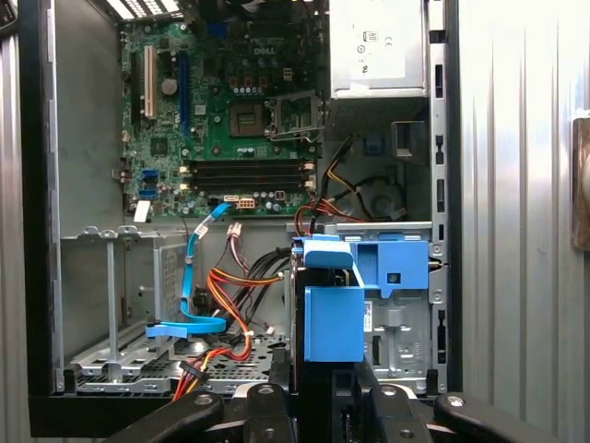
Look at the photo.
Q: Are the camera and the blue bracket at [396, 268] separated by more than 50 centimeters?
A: no
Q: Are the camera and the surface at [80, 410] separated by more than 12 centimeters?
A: yes
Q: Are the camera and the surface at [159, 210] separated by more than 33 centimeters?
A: yes
